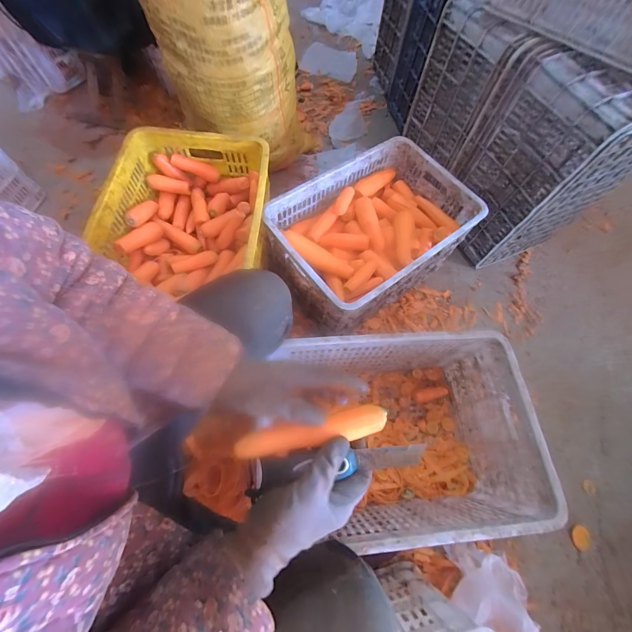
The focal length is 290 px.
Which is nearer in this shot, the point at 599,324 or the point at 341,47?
the point at 599,324

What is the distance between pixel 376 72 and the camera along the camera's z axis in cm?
146.2

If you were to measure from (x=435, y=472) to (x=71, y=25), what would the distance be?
183.2cm

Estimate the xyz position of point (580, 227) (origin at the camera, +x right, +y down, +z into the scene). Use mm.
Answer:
(1066, -355, 1183)

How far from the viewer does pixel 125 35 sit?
104.4 centimetres

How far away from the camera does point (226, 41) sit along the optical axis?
727 mm

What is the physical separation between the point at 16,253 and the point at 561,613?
48.46 inches

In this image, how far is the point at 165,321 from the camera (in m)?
0.293

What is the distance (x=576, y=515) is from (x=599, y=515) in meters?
0.067

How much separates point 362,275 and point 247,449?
1.765 feet

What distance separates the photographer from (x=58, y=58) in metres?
1.359

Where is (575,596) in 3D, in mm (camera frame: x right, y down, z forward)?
(641, 692, 724)

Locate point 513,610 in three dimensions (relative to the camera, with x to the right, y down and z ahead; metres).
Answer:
(0.438, 0.652, 0.651)

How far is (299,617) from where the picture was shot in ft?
0.924

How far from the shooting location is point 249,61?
30.45 inches

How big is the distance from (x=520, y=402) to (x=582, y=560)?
1.779ft

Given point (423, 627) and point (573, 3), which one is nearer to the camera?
point (423, 627)

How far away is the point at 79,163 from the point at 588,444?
6.692 ft

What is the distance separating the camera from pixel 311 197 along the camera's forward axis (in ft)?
2.684

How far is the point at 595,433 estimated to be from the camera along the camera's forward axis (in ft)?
2.929

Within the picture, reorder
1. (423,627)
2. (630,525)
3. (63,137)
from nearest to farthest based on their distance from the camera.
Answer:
(423,627), (630,525), (63,137)

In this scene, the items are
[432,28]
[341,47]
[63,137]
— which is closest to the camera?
[432,28]

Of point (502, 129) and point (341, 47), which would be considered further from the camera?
point (341, 47)
